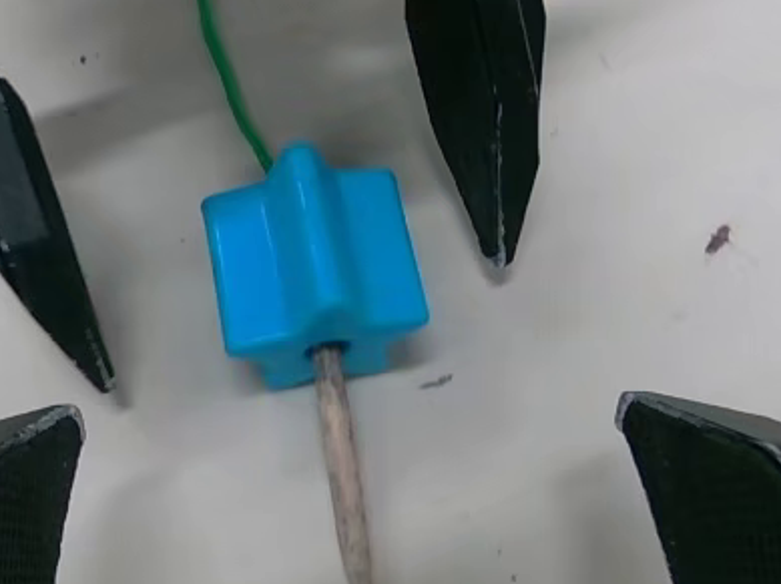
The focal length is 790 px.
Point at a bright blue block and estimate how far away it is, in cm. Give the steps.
Pixel: (310, 243)
Opposite edges: (295, 144), (328, 342)
Apparent span = sqrt((328 - 295)^2 + (342 - 144)^2) = 201 px
Real span ≈ 3.3 cm
Distance = focal length * real span / apparent span = 790 * 3.3 / 201 = 13.0 cm
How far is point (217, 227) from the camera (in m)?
0.132
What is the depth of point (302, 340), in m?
0.124
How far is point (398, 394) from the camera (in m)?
0.139
